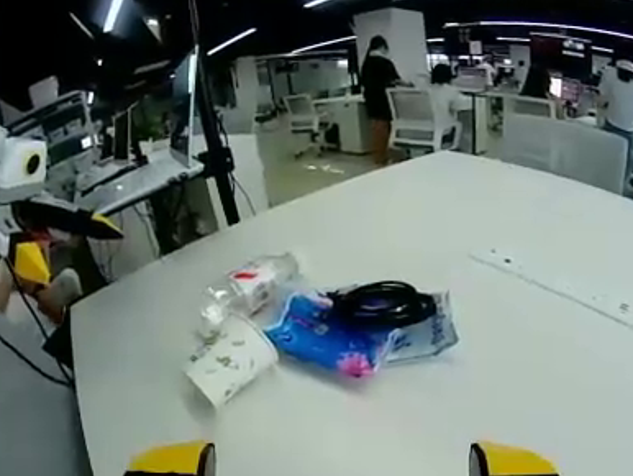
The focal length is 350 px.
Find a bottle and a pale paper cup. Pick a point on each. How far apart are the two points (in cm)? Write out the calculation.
Bottle: at (245, 289), depth: about 41.7 cm
Pale paper cup: at (238, 352), depth: about 31.5 cm
Offset across the image: about 6.2 cm
Depth offset = 41.7 - 31.5 = 10.2 cm
Straight-line distance = sqrt(offset across the image^2 + depth offset^2) = sqrt(6.2^2 + 10.2^2) = 11.9 cm
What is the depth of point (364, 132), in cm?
405.6
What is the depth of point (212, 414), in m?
0.317
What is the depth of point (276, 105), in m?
4.898
